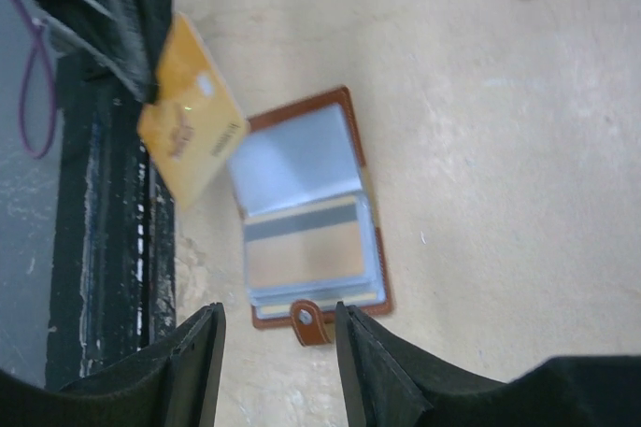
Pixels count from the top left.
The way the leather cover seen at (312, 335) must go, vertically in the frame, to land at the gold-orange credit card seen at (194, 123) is up.
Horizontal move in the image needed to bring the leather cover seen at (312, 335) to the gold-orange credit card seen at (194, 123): left.
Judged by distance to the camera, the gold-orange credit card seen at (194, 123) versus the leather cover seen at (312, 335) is closer.
